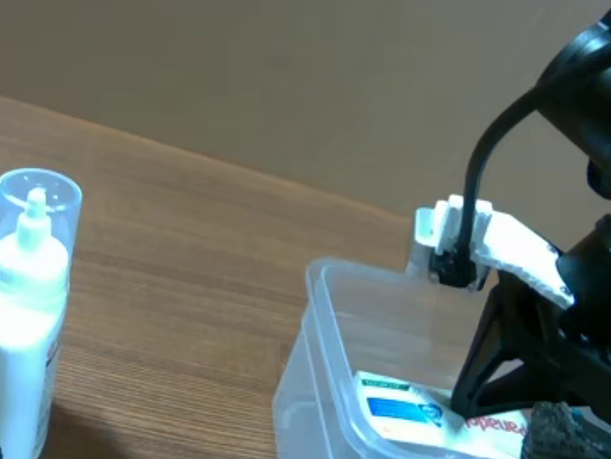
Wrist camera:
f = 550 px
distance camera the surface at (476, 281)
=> 28.5 cm.
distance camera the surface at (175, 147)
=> 59.1 cm.
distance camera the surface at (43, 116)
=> 54.3 cm.
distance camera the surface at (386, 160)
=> 62.4 cm.
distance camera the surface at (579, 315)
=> 27.7 cm.
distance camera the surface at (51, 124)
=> 53.3 cm.
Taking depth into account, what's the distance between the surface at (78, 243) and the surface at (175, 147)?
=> 22.3 cm.
